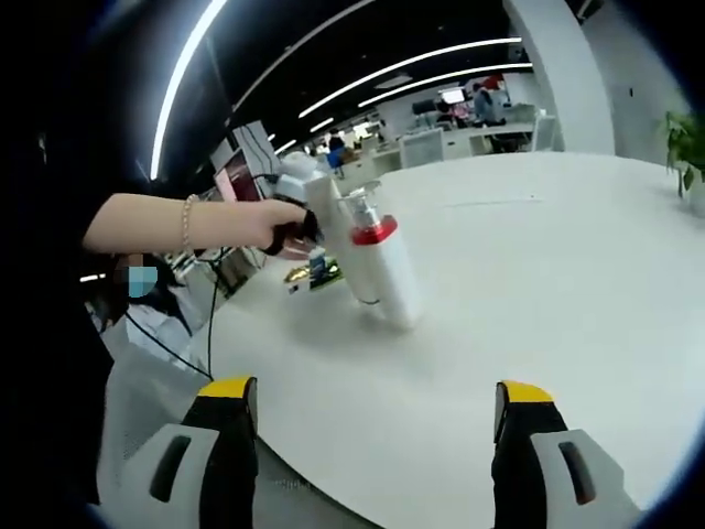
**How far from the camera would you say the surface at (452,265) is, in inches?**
13.1

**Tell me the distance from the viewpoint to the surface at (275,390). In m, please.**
0.254

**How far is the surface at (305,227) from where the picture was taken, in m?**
0.321

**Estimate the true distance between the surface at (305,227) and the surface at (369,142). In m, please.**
4.850

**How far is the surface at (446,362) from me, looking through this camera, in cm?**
20.9

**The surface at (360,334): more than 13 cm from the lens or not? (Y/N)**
Y

